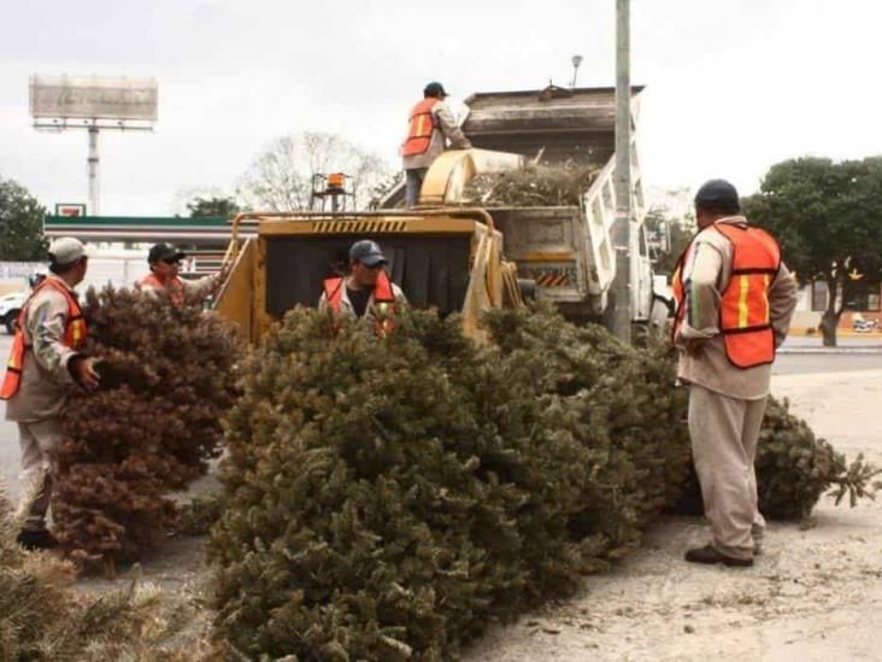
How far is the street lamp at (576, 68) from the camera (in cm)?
1585.2
